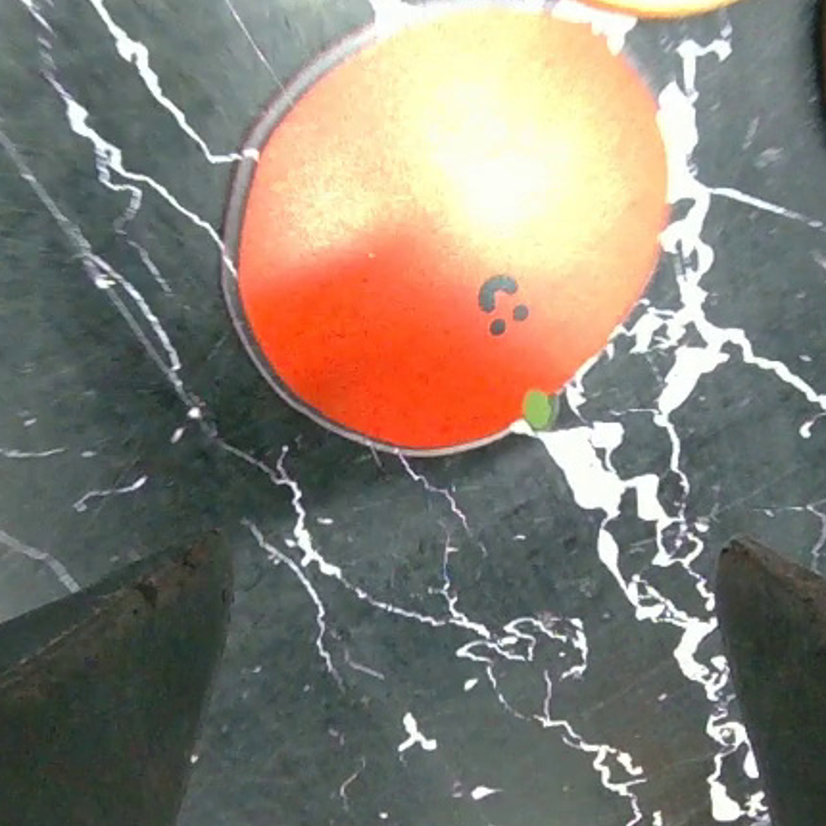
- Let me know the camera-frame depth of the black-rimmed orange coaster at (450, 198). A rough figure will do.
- 15 centimeters
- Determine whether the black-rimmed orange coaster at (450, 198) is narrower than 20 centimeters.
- yes
